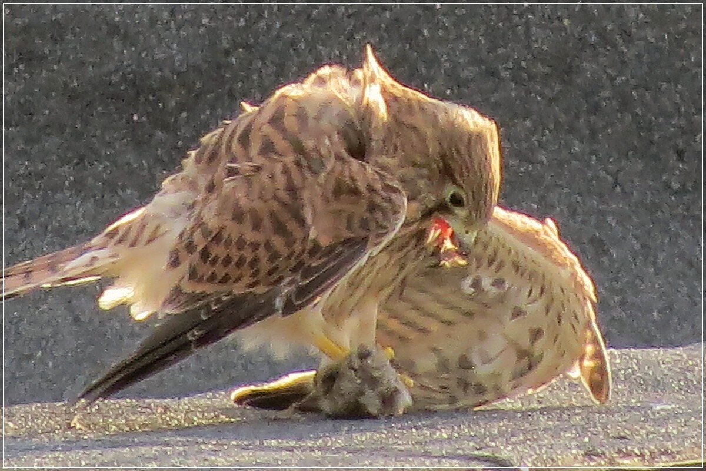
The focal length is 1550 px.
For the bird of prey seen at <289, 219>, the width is 0.139 metres.
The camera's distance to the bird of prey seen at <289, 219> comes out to 0.785 metres.
